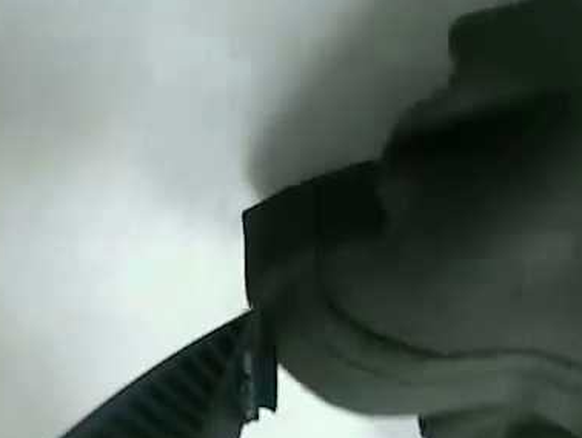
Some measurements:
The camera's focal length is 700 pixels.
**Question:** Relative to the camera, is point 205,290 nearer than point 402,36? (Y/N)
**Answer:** N

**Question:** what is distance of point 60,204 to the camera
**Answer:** 17.8 centimetres

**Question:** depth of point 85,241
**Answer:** 18.2 centimetres

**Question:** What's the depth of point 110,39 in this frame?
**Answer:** 15.7 centimetres

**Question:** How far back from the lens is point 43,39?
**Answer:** 15.8 centimetres

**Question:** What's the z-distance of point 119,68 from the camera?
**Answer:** 16.0 centimetres

